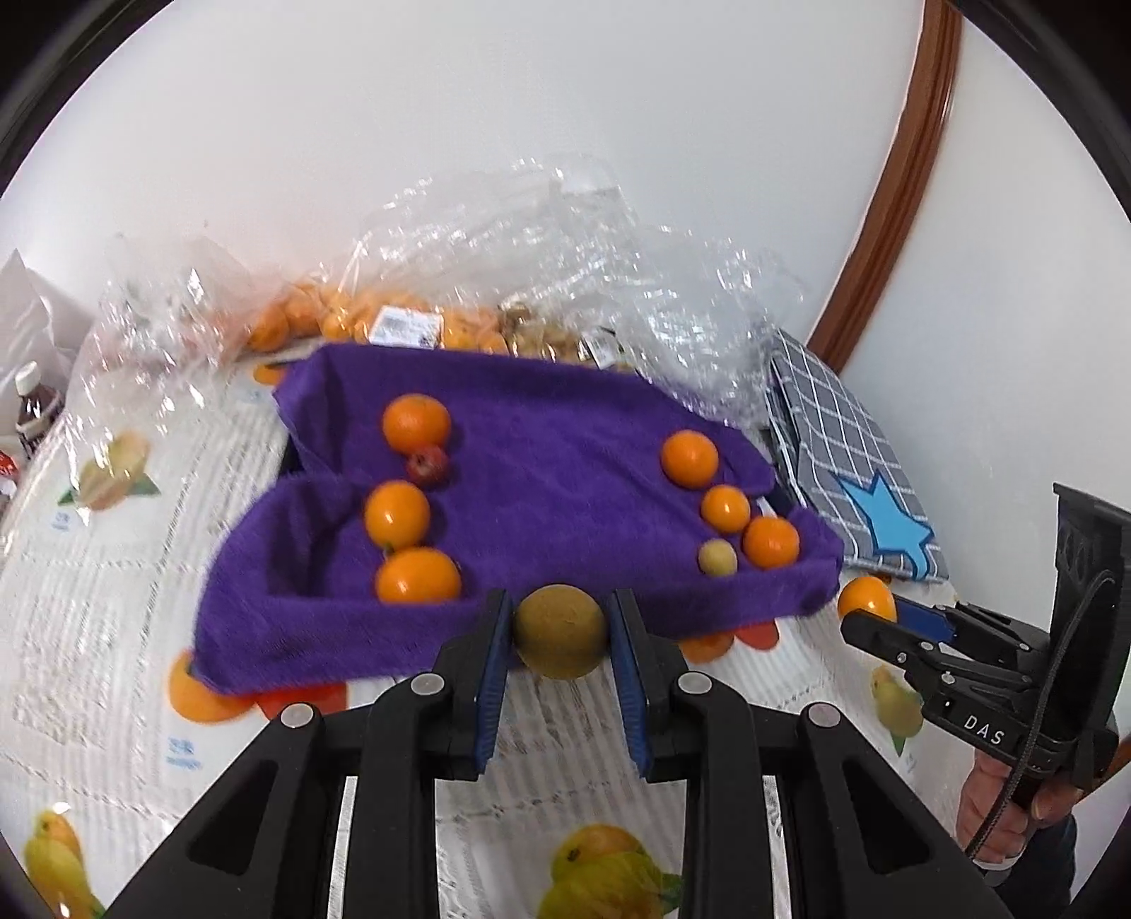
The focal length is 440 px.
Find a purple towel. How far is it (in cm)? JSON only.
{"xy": [559, 489], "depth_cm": 27.3}
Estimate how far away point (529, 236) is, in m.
0.369
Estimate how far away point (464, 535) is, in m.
0.225
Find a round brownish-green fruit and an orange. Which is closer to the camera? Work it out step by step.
Round brownish-green fruit: at (559, 623), depth ≈ 11.2 cm
Orange: at (689, 457), depth ≈ 29.6 cm
Compare the depths: 11.2 < 29.6
Closer to the camera: round brownish-green fruit
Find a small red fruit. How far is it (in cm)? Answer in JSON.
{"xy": [430, 464], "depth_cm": 23.0}
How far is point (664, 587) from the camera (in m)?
0.194
